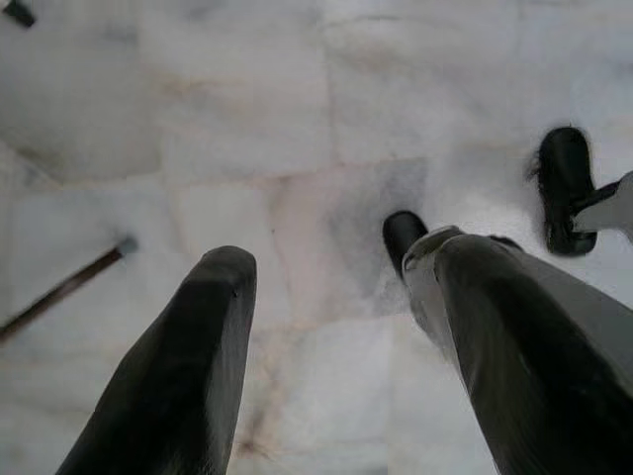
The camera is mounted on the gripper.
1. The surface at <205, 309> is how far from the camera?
6.8cm
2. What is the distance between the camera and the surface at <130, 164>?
63.9cm
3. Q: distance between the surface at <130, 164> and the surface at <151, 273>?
18.0cm
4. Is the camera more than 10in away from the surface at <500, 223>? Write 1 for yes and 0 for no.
1
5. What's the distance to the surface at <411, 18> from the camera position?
58.6cm
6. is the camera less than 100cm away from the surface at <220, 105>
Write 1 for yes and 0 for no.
1
